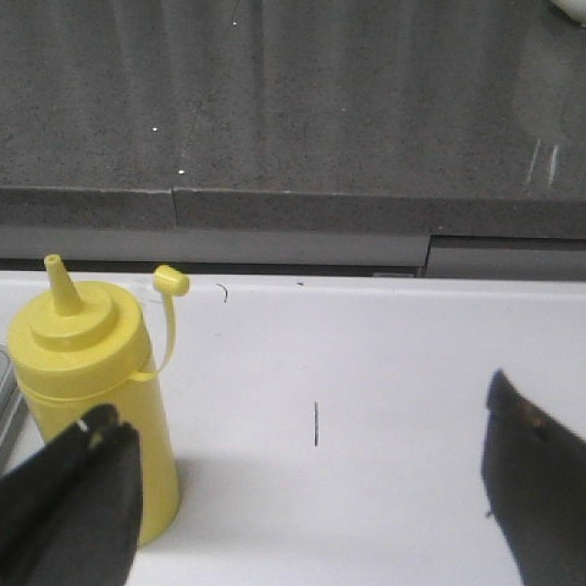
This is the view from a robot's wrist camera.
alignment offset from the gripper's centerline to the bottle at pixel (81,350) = left by 98 mm and down by 51 mm
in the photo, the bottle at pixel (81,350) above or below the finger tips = above
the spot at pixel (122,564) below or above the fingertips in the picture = below
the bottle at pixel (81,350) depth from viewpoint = 264 mm
